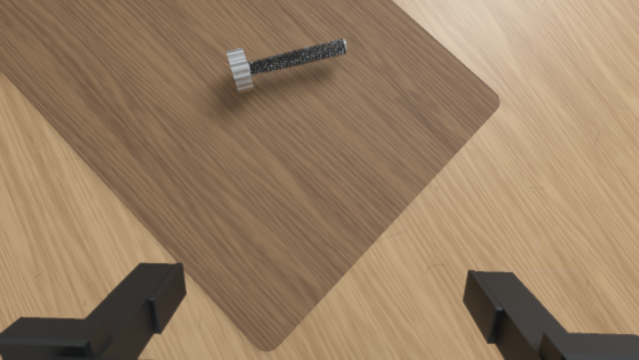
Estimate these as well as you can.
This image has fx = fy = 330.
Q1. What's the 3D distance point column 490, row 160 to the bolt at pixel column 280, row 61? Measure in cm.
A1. 14.3

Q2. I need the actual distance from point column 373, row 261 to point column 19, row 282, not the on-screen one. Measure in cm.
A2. 18.8

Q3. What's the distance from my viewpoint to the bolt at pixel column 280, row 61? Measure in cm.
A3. 19.1

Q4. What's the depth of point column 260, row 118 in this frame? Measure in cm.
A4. 19.9

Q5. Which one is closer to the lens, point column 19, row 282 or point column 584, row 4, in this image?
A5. point column 19, row 282

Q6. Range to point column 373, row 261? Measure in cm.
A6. 18.7

